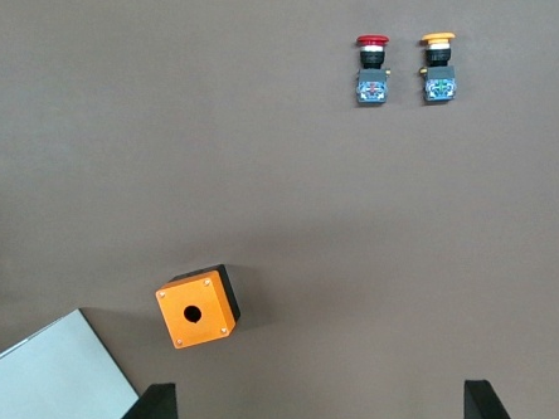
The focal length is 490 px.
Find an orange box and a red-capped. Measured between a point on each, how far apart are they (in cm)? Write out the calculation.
Orange box: at (197, 302), depth ≈ 58.7 cm
Red-capped: at (365, 40), depth ≈ 56.8 cm
Gap across the image ≈ 37.0 cm
Depth gap = 58.7 − 56.8 = 1.9 cm
Total distance = √(gap across the image² + depth gap²) = √(37.0² + 1.9²) = 37.0 cm
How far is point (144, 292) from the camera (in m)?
0.650
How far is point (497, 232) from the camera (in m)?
0.632
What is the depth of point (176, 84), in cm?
60.4
